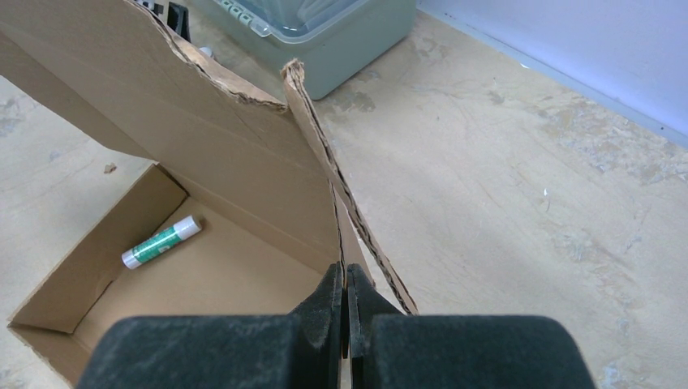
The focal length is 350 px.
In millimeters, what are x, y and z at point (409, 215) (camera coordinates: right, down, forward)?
(62, 18, 370)

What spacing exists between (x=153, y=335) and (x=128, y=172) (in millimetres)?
480

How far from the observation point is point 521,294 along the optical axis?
321 mm

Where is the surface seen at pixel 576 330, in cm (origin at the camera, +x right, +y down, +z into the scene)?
(19.7, 11.5, 30.3)

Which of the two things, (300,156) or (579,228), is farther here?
(579,228)

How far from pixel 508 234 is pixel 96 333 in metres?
0.42

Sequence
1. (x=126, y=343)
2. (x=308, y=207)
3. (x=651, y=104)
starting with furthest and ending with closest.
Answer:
(x=651, y=104) → (x=308, y=207) → (x=126, y=343)

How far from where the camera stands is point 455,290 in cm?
32.9

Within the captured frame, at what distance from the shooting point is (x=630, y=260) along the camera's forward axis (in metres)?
0.33

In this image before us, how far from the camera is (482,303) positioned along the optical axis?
1.055 feet

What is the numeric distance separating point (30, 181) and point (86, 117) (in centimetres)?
25.0

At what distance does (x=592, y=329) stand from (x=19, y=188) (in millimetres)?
659

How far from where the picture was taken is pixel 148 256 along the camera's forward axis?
0.36 meters

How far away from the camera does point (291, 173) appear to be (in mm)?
166

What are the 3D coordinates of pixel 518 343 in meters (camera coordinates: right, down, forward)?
(0.016, 0.014, 0.034)

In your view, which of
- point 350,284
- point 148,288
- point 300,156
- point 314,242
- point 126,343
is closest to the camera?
point 126,343

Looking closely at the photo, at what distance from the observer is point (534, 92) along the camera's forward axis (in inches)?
16.92

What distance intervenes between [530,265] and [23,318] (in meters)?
0.46

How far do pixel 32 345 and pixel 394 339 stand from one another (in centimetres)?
39.2

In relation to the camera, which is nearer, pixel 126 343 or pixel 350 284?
pixel 126 343

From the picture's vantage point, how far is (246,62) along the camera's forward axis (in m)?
0.51

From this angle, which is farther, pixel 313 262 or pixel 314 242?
pixel 313 262

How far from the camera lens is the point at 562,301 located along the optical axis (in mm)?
315
